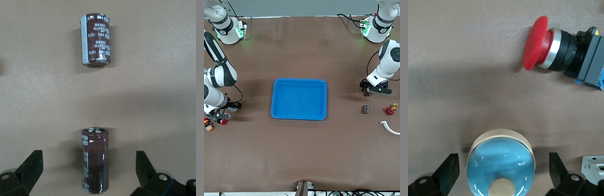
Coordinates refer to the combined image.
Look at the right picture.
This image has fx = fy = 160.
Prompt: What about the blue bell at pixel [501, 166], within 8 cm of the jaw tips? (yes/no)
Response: yes

